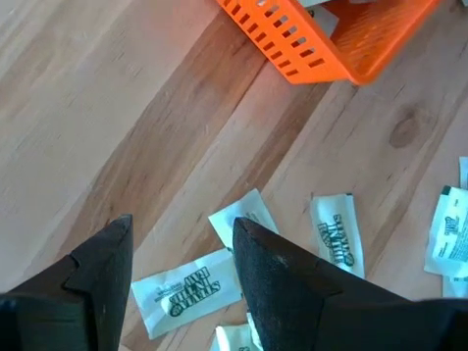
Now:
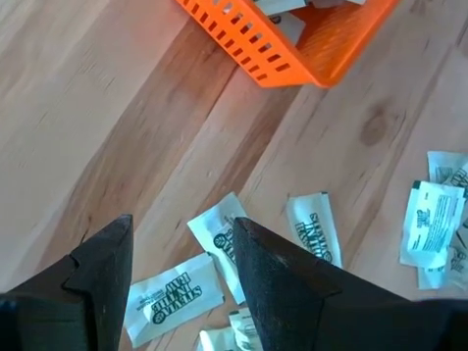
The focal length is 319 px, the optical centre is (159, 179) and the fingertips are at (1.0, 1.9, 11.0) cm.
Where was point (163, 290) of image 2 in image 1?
[181, 283]
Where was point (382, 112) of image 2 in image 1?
[413, 114]
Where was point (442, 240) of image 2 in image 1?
out of view
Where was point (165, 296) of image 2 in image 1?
[183, 289]
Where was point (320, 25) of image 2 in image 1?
[355, 22]
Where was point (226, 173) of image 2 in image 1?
[249, 169]
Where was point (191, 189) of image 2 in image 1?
[214, 184]
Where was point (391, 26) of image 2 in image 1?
[430, 26]
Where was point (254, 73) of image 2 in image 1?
[284, 68]
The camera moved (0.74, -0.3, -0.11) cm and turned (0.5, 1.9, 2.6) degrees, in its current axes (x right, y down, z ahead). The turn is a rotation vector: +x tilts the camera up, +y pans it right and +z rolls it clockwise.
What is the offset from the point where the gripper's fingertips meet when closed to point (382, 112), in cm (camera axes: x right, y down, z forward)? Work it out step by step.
Match in image 1: (413, 114)
Lens distortion: small
Without the rotation = (413, 114) rotated by (-0.5, -1.9, -2.6) degrees = (393, 108)
Parallax in x = 393 - 382 = 11 px
Pixels from centre = 393 - 159 = 234 px
Depth = (focal length × move right - pixels from centre × move ahead) / parallax = (319 × 0.74 - 234 × (-0.11)) / 11 = (236.06 - (-25.74)) / 11 = 261.8 / 11 = 23.8 cm
Right of the camera ≈ 16.9 cm
Down from the camera ≈ -5.1 cm
Offset = (right, down, depth) - fingertips = (16.9, -5.1, 23.8) - (1.0, 1.9, 11.0) = (15.9, -7.0, 12.8) cm
Between the fingers? no
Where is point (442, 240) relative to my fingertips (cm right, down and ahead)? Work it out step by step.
Match in image 1: out of view, so can't triangulate
Depth by eye ≈ 23.0 cm
Right of the camera ≈ 20.7 cm
Down from the camera ≈ 4.5 cm
Offset = (right, down, depth) - fingertips = (20.7, 4.5, 23.0) - (1.0, 1.9, 11.0) = (19.7, 2.6, 12.0) cm
Between the fingers? no
